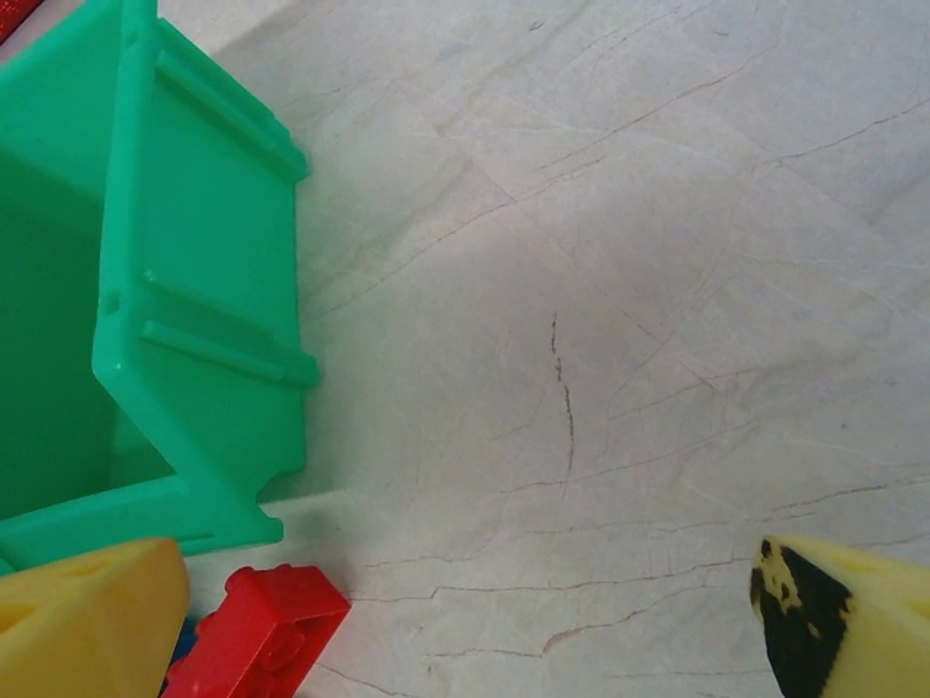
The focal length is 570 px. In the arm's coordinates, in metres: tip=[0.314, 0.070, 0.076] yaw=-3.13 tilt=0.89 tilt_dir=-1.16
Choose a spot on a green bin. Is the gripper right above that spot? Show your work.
Green bin: pixel (156, 371)
Where the gripper would land: (574, 559)
Offset right in the image ~ -0.081 m
Offset up in the image ~ 0.044 m
Image right, in the arm's axes = (cos(yaw), sin(yaw)) = (cos(-3.13), sin(-3.13)) = (-1.000, -0.012)
Image up, in the arm's axes = (-sin(yaw), cos(yaw)) = (0.012, -1.000)
Move = offset right * image right + offset up * image up = -0.081 * (-1.000, -0.012) + 0.044 * (0.012, -1.000) = (0.082, -0.043) m
New position = tip + move = (0.314, 0.070) + (0.082, -0.043) = (0.396, 0.027) m
Distance to move = sqrt(0.082**2 + (-0.043)**2) = 0.093 m
Lined up (within 0.02 m)? 0.093 >= 0.02, so no
